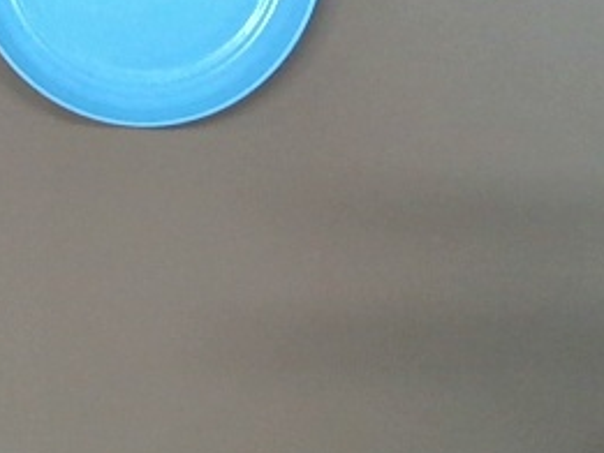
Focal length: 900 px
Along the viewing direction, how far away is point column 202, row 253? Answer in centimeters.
roughly 54.8 cm
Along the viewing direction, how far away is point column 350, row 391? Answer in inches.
roughly 23.1 in
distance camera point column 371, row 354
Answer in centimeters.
roughly 58.3 cm
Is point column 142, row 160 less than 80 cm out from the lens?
yes
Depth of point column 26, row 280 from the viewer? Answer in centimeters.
roughly 53.5 cm
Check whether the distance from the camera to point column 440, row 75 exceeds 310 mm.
yes
